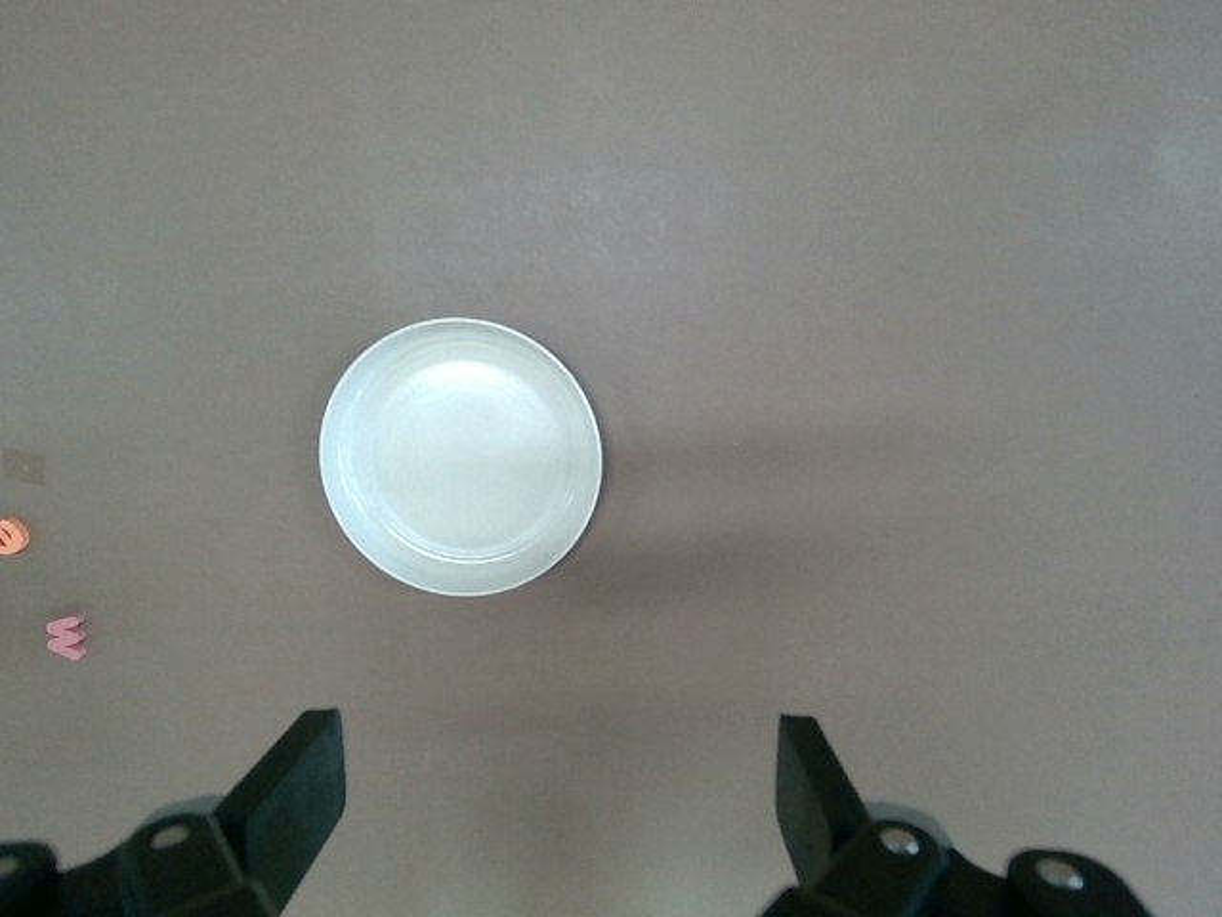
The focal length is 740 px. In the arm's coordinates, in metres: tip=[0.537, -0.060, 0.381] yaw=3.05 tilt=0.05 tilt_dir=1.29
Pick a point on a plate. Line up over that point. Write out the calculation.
Plate: at (461, 447)
Spot straight below the gripper: (599, 464)
Offset right in the image ≈ -0.100 m
Offset up in the image ≈ 0.011 m
Image right, in the arm's axes = (cos(yaw), sin(yaw)) = (cos(3.05), sin(3.05)) = (-0.996, 0.091)
Image up, in the arm's axes = (-sin(yaw), cos(yaw)) = (-0.091, -0.996)
Move = offset right * image right + offset up * image up = -0.100 * (-0.996, 0.091) + 0.011 * (-0.091, -0.996) = (0.099, -0.020) m
Goal = tip + move = (0.537, -0.060) + (0.099, -0.020) = (0.636, -0.080) m
Length of the move = sqrt(0.099^2 + (-0.020)^2) = 0.101 m
Lined up before the move (within 0.02 m)? 0.101 >= 0.02, so no
